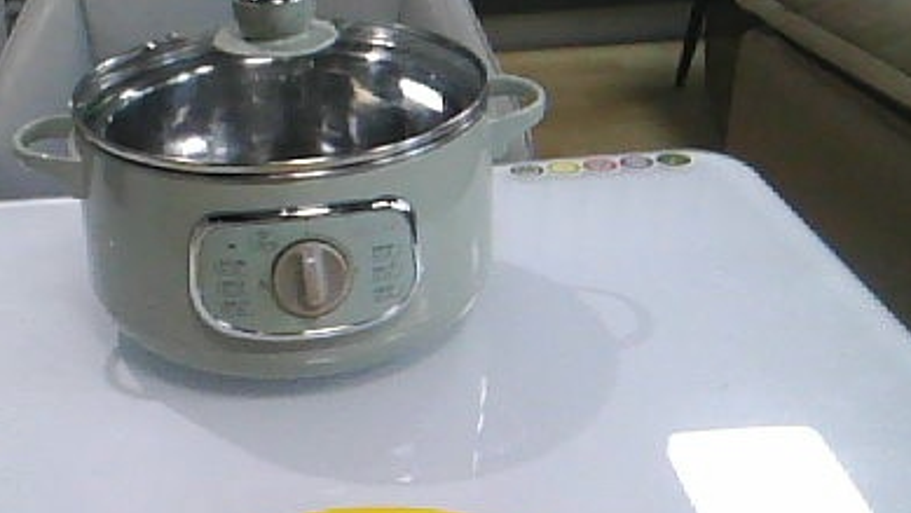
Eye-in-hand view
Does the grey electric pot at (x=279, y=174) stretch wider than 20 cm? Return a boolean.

True

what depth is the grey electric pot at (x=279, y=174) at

Around 56.5 cm

